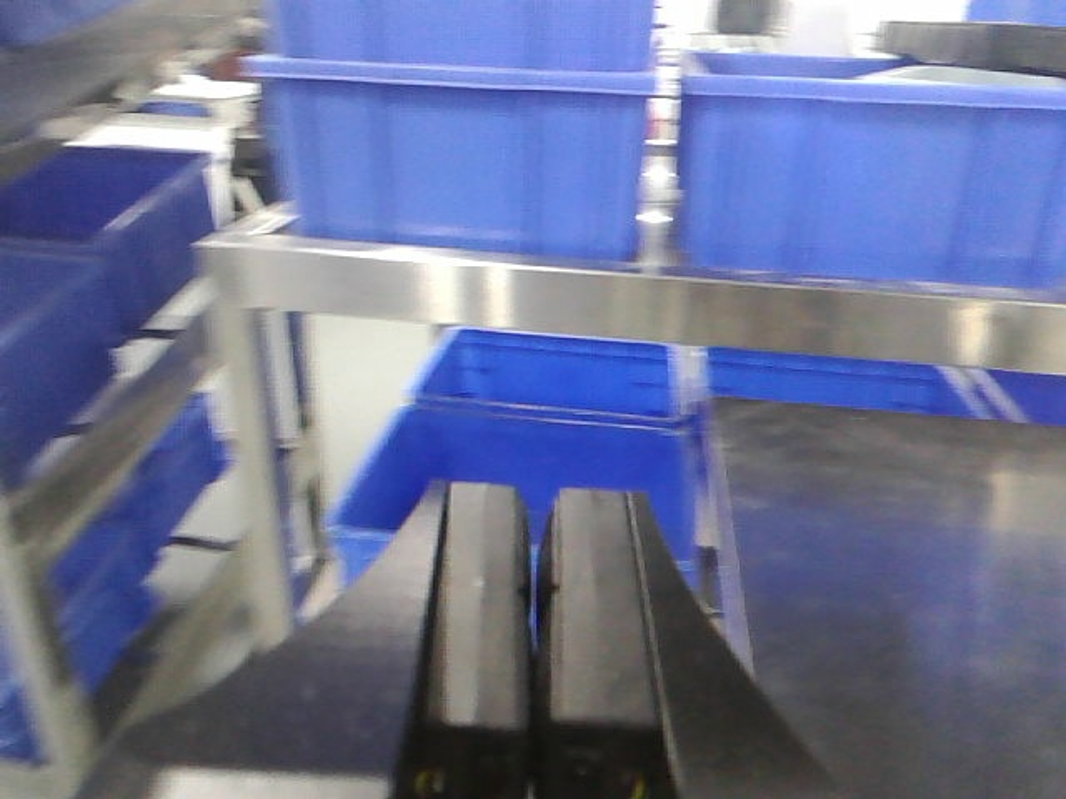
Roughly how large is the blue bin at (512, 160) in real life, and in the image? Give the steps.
Real span ≈ 31.4 cm
Opposite edges: (280, 151), (639, 166)
Span in pixels = √((639 − 280)² + (166 − 151)²) = 359 px
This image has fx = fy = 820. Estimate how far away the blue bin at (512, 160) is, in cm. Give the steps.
Distance = focal length × real span / span in pixels = 820 × 31.4 / 359 = 71.7 cm
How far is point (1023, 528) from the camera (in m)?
0.54
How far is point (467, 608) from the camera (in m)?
0.09
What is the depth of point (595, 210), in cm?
72.1
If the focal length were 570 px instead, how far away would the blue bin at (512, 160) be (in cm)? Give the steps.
Distance = focal length × real span / span in pixels = 570 × 31.4 / 359 = 49.9 cm
